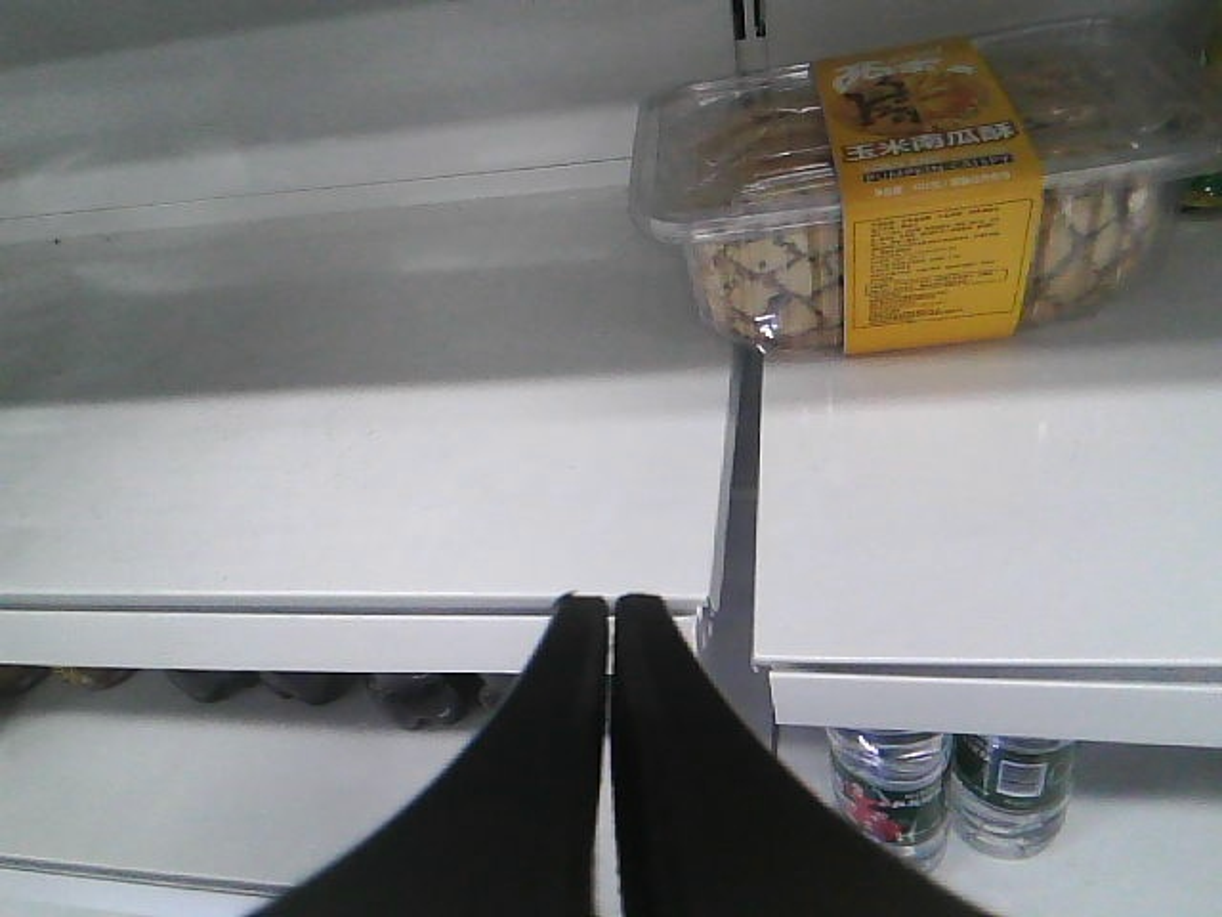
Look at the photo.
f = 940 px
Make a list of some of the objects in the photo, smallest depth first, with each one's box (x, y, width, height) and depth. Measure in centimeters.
- clear plastic food container: [632, 19, 590, 333]; 38.7 cm
- plastic water bottle: [827, 728, 124, 143]; 44.6 cm
- plastic water bottle: [951, 736, 124, 124]; 45.6 cm
- dark round object: [367, 672, 110, 60]; 61.8 cm
- dark round object: [260, 672, 93, 33]; 65.5 cm
- dark round object: [166, 671, 92, 32]; 68.7 cm
- dark round object: [53, 667, 83, 25]; 73.8 cm

